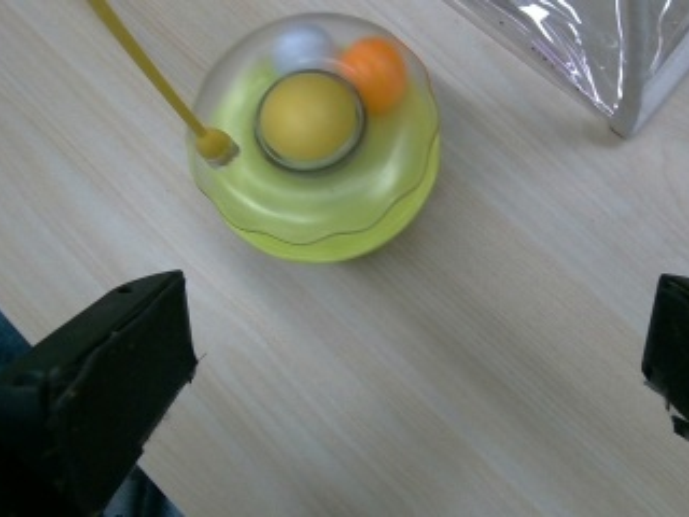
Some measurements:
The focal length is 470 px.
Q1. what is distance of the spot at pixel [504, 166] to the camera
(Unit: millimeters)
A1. 196 mm.

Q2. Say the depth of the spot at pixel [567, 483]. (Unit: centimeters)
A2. 18.1 cm or so.

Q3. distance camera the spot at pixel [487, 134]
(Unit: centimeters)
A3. About 19.8 cm from the camera.

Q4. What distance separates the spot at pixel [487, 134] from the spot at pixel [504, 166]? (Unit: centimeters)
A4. About 1.6 cm, straight-line.

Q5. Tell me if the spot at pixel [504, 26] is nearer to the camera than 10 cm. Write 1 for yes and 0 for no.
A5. 0

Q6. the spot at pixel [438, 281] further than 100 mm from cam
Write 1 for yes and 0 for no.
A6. 1

